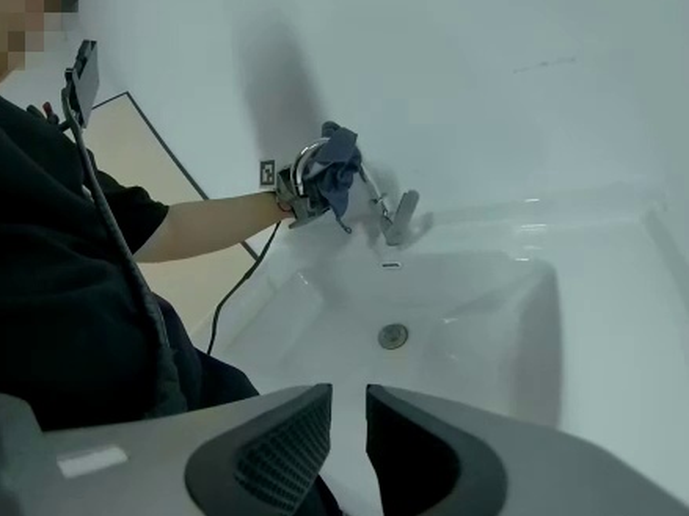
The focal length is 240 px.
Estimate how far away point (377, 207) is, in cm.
47.9
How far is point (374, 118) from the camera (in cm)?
42.0
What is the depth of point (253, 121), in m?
0.564
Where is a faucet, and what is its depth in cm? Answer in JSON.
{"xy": [394, 223], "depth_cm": 42.9}
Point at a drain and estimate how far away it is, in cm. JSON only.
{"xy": [394, 337], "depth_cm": 49.8}
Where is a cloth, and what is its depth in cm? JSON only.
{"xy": [335, 163], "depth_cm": 39.6}
